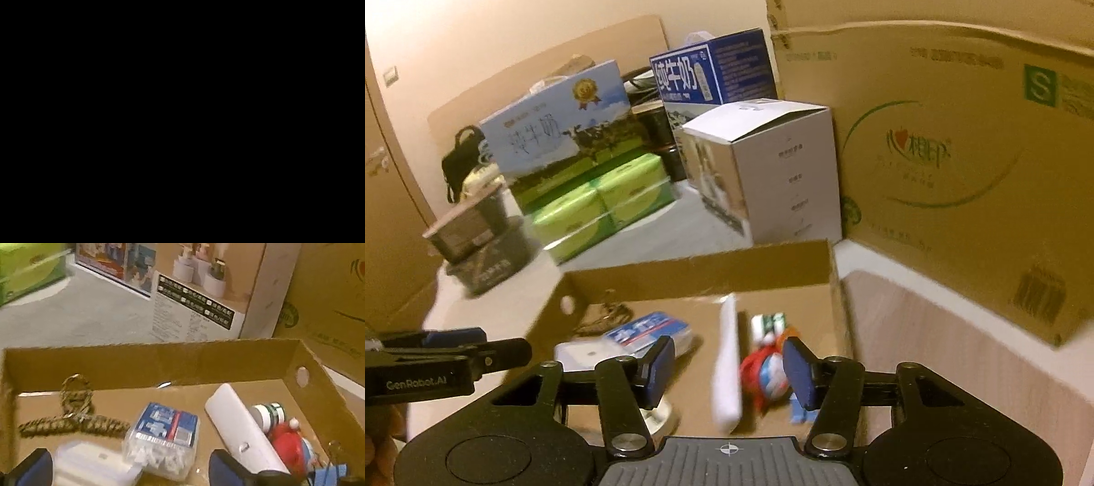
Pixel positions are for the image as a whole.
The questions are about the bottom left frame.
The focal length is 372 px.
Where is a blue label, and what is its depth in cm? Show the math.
Pixel: (163, 434)
Edge pixels: (141, 415), (195, 433)
Span in pixels = √((195 - 141)² + (433 - 415)²) = 57 px
Physical span ≈ 4.8 cm
Depth = focal length × physical span / span in pixels = 372 × 4.8 / 57 = 31.3 cm
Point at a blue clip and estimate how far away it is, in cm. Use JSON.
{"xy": [329, 475], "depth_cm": 31.4}
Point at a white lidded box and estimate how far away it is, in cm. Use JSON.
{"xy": [95, 473], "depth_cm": 26.2}
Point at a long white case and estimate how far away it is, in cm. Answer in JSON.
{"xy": [237, 431], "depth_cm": 34.2}
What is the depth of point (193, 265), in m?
0.399
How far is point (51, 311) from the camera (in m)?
0.518
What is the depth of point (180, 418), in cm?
32.6
